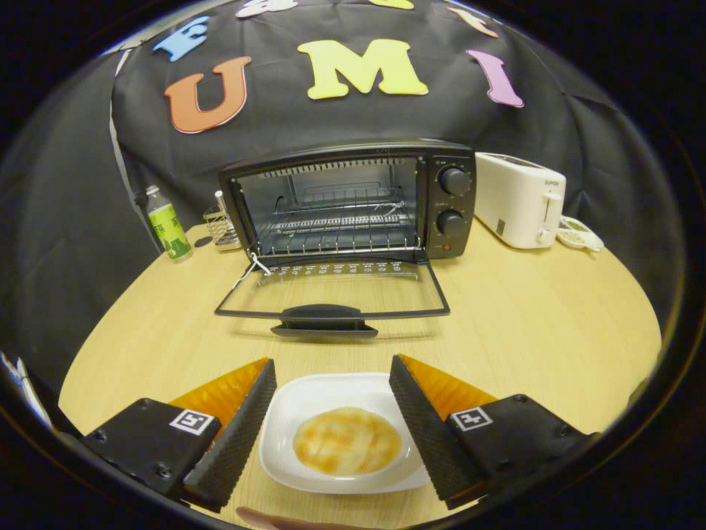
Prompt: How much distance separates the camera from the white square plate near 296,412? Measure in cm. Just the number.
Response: 17.2

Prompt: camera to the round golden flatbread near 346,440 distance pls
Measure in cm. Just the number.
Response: 11.5

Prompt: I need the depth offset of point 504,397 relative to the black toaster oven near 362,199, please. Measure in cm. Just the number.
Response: -33.0

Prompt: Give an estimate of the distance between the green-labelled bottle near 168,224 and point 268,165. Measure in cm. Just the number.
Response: 30.8

